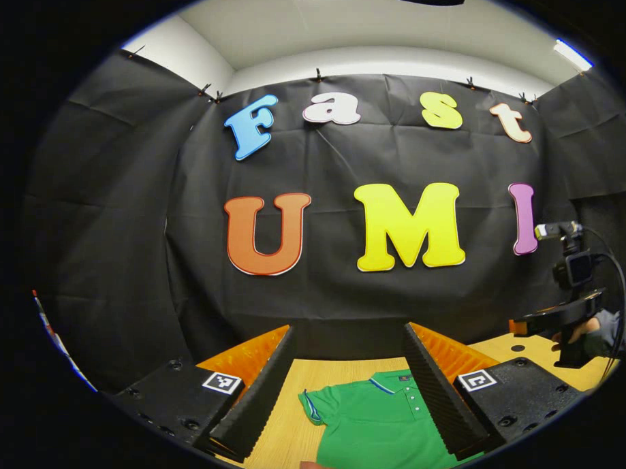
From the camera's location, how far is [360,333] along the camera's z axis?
58.4 cm

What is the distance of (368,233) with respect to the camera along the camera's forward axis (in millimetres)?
628

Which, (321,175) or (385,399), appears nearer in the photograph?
(385,399)

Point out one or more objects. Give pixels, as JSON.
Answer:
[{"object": "green polo shirt", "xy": [379, 426]}]

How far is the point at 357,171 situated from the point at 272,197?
304mm

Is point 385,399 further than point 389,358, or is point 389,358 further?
point 389,358

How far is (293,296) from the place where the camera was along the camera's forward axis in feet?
2.08

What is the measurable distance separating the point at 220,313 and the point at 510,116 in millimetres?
1447

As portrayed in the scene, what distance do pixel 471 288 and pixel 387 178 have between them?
483 mm

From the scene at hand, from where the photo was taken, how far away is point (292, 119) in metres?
0.76

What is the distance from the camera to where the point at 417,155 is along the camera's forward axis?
2.061ft

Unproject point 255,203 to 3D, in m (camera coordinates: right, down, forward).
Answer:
(-0.197, -0.117, 0.718)

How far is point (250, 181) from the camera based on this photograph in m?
0.75

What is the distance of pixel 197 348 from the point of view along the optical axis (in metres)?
0.65

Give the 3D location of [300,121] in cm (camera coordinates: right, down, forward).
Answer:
(-6.7, -50.3, 75.4)

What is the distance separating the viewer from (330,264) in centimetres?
63.4

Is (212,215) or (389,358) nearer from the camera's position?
(389,358)

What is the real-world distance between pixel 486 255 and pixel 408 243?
264mm
